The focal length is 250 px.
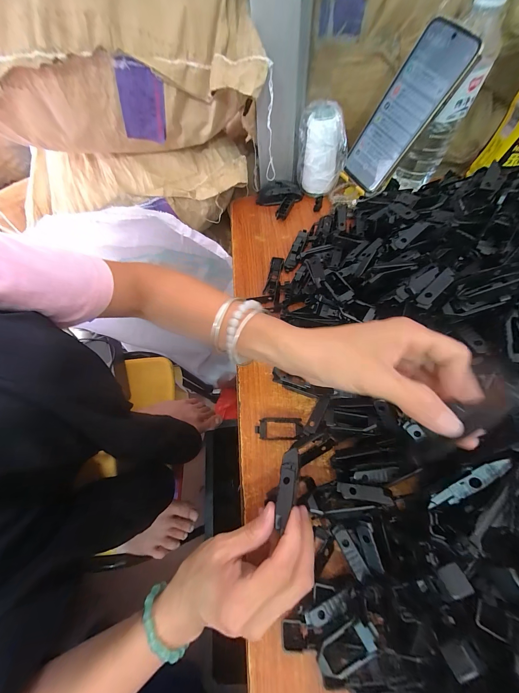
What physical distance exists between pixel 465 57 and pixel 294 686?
0.615 m

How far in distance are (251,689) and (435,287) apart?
0.357 m

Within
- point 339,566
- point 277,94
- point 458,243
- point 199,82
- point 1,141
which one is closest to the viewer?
point 339,566

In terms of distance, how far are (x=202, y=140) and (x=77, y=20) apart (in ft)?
0.553

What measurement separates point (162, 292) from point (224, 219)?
452mm

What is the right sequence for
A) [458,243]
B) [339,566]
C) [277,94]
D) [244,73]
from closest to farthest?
[339,566] → [458,243] → [244,73] → [277,94]

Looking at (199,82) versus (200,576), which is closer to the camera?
(200,576)

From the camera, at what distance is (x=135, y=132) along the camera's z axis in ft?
1.229

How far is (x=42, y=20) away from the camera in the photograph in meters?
0.271

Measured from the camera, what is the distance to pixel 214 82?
0.303m

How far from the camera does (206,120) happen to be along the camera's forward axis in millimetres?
370

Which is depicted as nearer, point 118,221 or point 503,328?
point 503,328

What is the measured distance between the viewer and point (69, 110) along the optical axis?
334 millimetres

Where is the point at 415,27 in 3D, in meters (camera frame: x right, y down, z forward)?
(0.213, -0.436, 0.345)

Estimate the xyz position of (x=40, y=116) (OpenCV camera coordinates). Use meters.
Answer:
(-0.293, -0.308, 0.337)

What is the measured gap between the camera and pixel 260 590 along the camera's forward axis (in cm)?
16.8

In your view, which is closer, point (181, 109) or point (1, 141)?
point (181, 109)

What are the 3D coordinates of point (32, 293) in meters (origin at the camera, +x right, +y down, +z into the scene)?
(-0.169, -0.039, 0.188)

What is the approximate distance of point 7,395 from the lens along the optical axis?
0.153 meters

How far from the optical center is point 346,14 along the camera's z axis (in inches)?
13.23

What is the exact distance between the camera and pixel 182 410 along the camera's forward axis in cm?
49.3

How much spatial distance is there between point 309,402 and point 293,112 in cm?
42.7

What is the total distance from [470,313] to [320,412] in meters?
0.164
